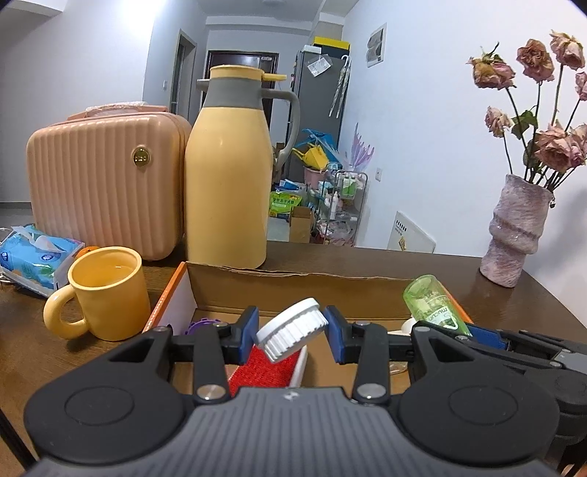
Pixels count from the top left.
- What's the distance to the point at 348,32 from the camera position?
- Approximately 2461 mm.
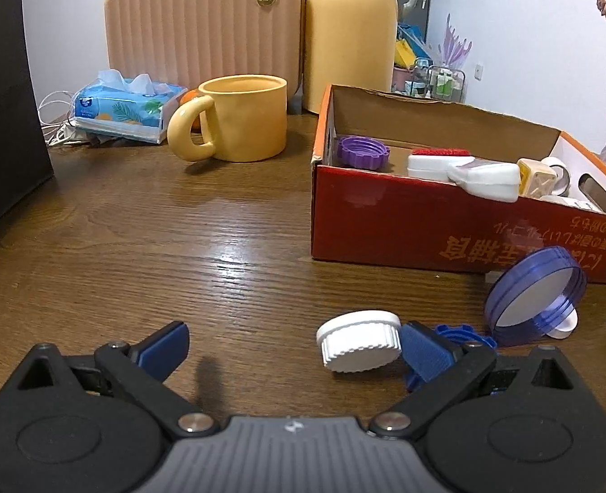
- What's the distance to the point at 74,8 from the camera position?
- Approximately 1869 mm.
